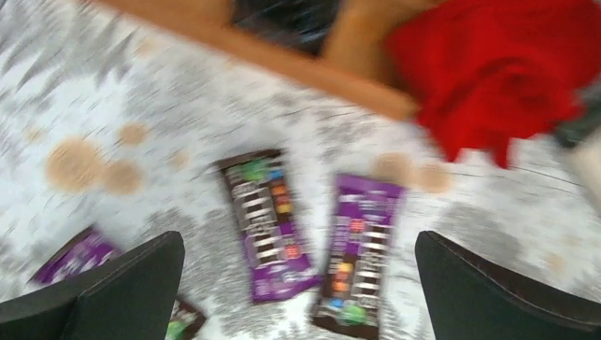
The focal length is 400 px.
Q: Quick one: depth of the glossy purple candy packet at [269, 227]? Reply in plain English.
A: From the lens, the glossy purple candy packet at [269, 227] is about 0.332 m away.
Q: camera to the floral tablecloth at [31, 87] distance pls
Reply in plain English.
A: The depth of the floral tablecloth at [31, 87] is 0.351 m.
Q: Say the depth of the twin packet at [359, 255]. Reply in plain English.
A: Along the camera's viewing axis, the twin packet at [359, 255] is 0.336 m out.
